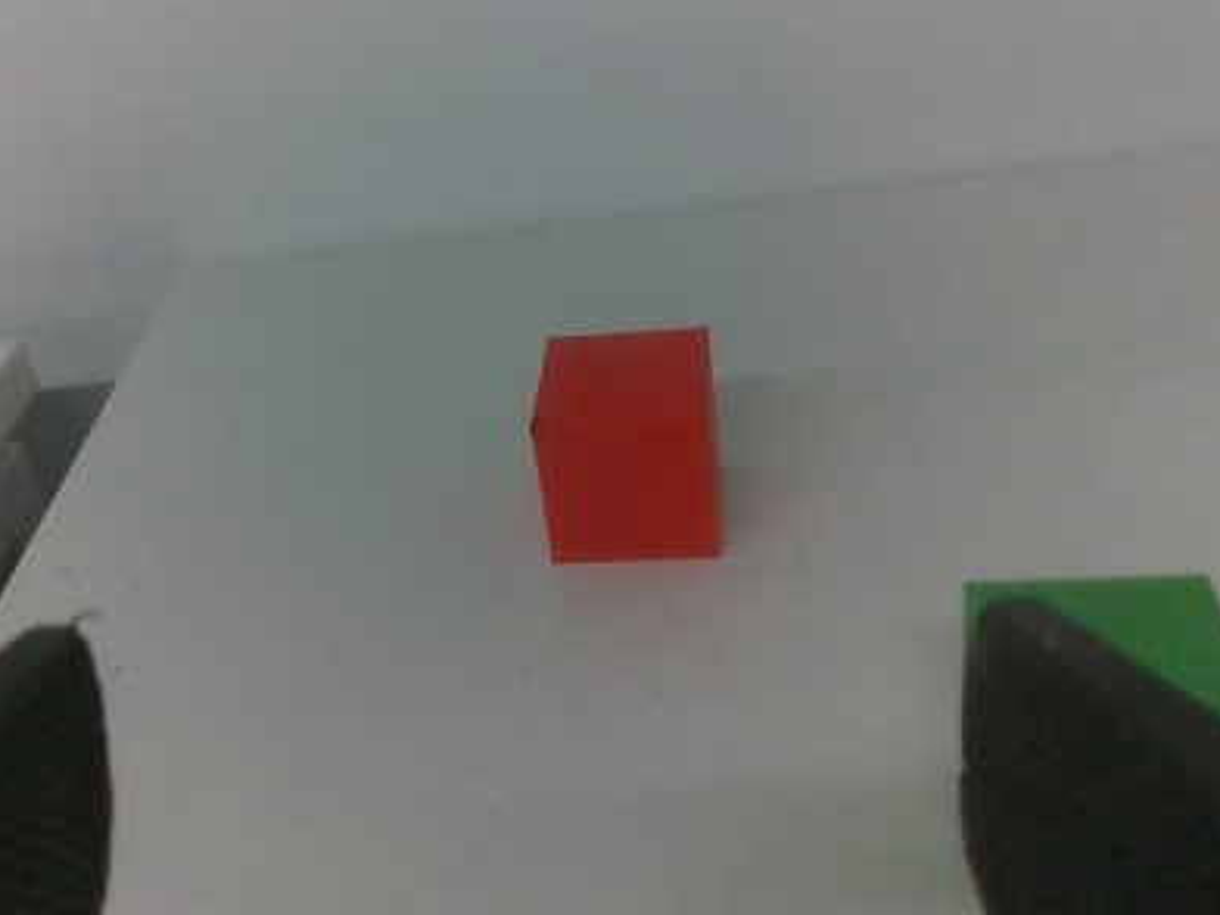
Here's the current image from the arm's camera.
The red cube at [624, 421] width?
about 49 millimeters
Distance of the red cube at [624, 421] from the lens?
about 387 millimeters
